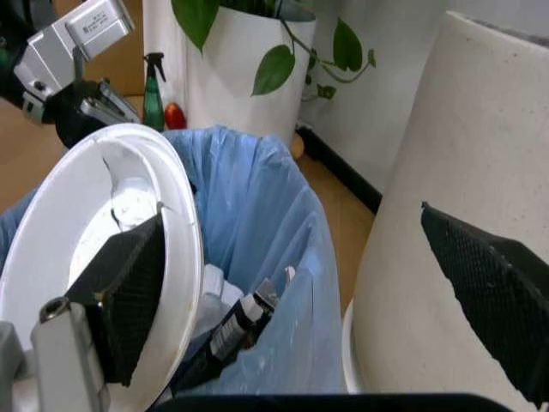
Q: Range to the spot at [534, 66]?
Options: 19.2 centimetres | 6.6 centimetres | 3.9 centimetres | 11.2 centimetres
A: 19.2 centimetres
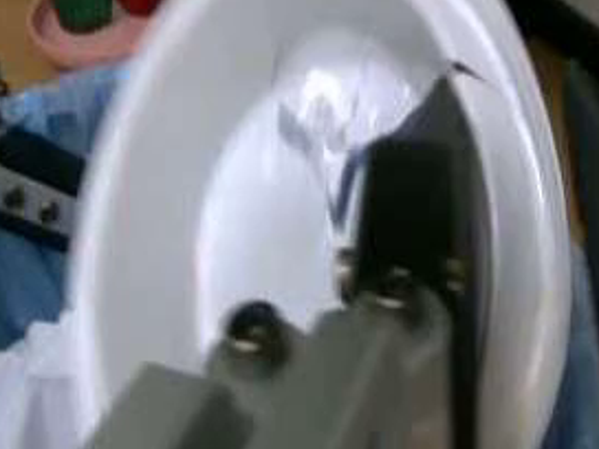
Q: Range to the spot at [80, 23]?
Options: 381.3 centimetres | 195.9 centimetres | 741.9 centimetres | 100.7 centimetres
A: 100.7 centimetres
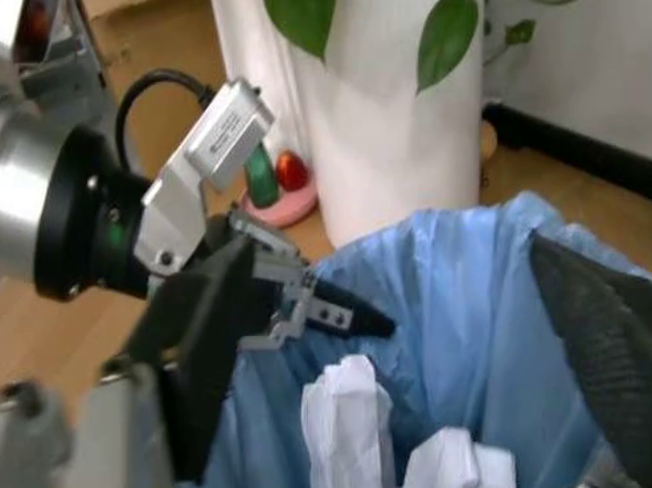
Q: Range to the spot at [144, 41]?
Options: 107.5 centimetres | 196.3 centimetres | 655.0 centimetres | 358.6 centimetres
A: 107.5 centimetres
